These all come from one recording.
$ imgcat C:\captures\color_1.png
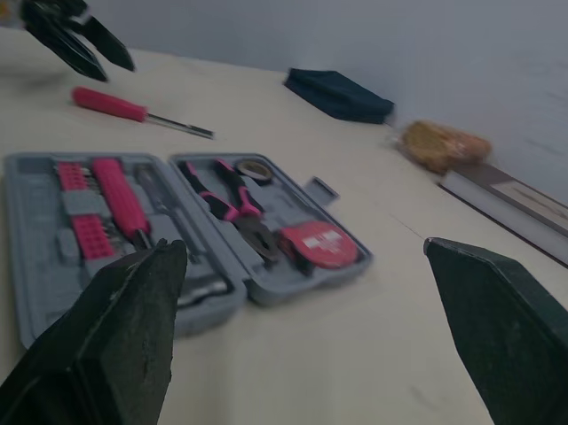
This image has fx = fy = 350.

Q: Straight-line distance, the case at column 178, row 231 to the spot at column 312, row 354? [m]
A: Roughly 0.134 m
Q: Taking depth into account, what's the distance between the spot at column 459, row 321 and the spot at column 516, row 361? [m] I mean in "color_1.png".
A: Roughly 0.019 m
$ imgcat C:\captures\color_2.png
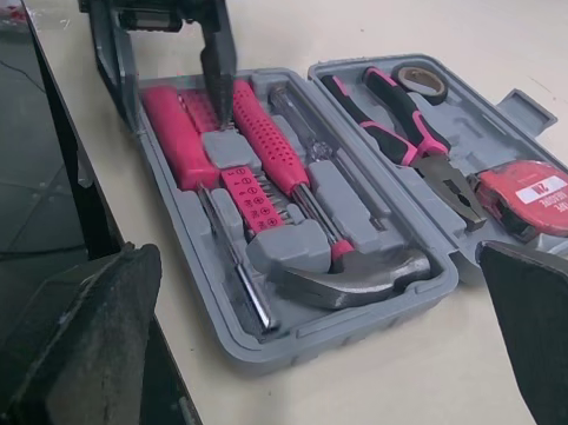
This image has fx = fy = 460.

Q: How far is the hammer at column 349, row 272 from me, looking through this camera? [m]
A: Roughly 0.216 m
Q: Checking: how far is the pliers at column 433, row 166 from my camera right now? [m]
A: Roughly 0.283 m
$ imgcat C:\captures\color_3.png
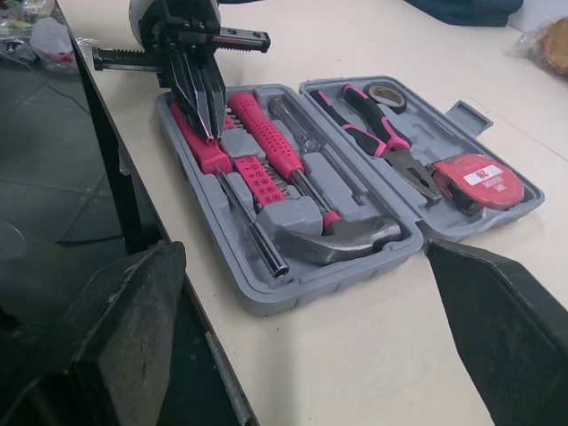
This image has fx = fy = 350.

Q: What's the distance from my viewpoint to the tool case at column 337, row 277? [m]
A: Roughly 0.187 m
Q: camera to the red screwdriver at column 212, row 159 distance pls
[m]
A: Roughly 0.230 m
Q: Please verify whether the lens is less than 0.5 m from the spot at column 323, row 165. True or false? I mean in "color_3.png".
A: True
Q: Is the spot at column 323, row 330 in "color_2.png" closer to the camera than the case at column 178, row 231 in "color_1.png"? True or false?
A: True
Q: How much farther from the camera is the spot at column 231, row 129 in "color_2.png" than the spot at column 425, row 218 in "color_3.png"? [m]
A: 0.044 m
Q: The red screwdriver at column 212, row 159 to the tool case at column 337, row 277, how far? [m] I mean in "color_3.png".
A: Roughly 0.111 m
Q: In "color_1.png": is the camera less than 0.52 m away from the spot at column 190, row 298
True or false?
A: True
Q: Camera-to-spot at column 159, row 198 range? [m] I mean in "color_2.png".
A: Roughly 0.246 m
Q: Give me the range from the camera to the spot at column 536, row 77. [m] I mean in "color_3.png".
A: Roughly 0.530 m
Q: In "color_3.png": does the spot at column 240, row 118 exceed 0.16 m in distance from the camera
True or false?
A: True
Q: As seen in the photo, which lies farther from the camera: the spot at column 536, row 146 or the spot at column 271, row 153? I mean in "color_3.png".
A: The spot at column 536, row 146
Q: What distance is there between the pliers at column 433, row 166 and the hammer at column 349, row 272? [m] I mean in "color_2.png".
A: Roughly 0.107 m
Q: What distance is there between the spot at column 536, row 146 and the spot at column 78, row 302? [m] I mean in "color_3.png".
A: Roughly 0.444 m
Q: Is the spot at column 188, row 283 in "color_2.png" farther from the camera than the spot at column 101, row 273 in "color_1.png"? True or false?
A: True
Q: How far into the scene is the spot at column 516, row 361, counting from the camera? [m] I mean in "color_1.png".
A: Roughly 0.064 m
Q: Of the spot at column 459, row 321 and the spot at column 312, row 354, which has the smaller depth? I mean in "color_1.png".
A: The spot at column 459, row 321
